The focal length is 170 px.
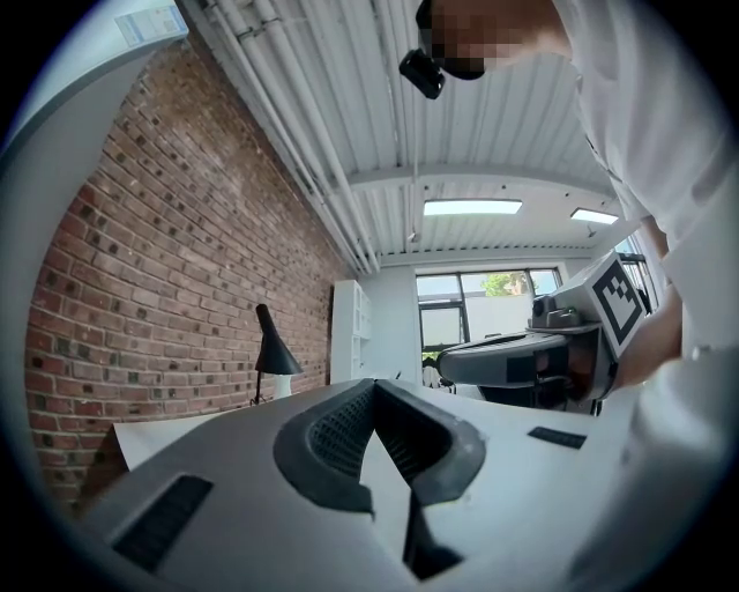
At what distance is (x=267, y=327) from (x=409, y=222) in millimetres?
2587

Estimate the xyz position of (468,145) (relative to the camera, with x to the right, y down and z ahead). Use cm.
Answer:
(98.1, -150.2, 131.5)

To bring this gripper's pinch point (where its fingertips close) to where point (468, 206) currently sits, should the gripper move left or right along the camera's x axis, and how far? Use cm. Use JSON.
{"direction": "right", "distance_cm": 106.2}

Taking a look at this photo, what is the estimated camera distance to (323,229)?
6.741ft

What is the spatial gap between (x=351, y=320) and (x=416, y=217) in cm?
170.5

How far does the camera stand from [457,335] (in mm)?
3203

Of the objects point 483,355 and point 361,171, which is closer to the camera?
point 483,355

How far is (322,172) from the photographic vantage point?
1.332 m

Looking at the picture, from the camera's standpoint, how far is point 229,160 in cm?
69.0

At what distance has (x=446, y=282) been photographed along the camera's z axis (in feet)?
11.522

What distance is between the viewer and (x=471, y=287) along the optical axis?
3.394 meters

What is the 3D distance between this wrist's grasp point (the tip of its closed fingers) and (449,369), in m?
0.056

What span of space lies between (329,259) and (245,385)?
5.517ft

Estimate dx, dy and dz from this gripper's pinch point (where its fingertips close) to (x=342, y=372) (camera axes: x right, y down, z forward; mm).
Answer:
(-321, 813, 1683)

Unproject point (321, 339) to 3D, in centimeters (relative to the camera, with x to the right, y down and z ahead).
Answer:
(-53.0, 49.2, 179.7)

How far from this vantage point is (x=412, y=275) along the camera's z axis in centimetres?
337.5

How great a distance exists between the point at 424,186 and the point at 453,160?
47.5 cm

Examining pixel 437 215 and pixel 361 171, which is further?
pixel 437 215

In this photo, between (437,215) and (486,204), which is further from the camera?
(437,215)

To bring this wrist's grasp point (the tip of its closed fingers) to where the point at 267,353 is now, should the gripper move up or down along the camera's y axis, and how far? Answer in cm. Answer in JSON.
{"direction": "down", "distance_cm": 12.3}

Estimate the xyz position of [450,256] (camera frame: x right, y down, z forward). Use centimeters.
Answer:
(157.7, -73.9, 324.6)

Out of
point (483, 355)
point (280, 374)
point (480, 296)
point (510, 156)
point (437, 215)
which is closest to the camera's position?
point (483, 355)

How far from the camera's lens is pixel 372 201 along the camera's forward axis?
219.8 cm

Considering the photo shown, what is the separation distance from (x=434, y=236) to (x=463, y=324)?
1788mm

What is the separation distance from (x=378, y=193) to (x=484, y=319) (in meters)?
3.042

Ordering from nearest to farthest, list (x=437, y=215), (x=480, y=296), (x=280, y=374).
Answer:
(x=280, y=374)
(x=437, y=215)
(x=480, y=296)

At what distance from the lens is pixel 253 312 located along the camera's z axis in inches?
37.18
